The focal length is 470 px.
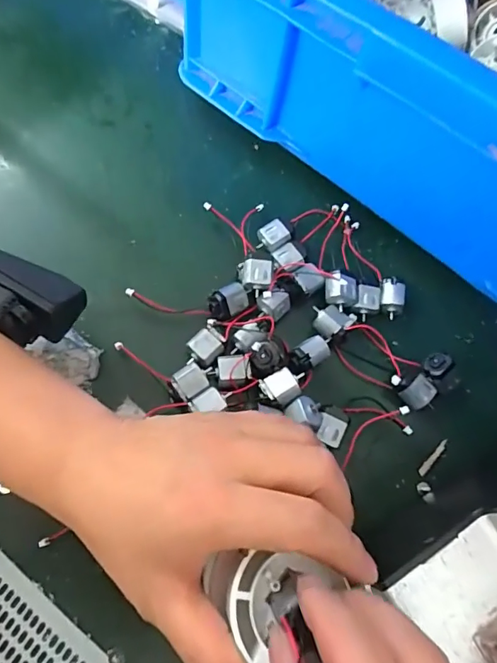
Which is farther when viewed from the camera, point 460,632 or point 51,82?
point 51,82

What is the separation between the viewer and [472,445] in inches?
11.71

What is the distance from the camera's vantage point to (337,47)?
25.0 centimetres

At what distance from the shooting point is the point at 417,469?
0.952 feet

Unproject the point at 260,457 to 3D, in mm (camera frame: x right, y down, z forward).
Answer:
(4, 49, 188)

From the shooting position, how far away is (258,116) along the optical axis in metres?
0.340

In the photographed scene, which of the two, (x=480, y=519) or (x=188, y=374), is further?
(x=188, y=374)

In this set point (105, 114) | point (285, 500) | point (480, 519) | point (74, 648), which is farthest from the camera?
point (105, 114)

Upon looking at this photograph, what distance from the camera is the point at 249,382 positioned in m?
0.282

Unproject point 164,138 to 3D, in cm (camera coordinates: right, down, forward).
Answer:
(-6.7, -15.4, 35.7)

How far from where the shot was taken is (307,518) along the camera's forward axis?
170mm

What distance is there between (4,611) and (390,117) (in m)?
0.338

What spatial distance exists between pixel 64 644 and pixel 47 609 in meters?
0.018

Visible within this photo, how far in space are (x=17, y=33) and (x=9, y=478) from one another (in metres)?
0.404

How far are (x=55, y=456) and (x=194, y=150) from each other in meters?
0.256

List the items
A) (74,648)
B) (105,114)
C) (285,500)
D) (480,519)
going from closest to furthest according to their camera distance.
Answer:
(285,500) < (480,519) < (74,648) < (105,114)

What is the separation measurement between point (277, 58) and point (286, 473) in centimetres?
25.8

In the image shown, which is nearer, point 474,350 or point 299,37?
point 299,37

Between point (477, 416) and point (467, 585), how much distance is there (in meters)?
0.132

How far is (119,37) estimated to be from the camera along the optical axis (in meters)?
0.396

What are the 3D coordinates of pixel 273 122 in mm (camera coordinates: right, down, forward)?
(18, -156, 339)

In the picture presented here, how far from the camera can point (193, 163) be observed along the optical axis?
35.4 cm

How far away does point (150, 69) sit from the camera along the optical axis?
0.378 meters
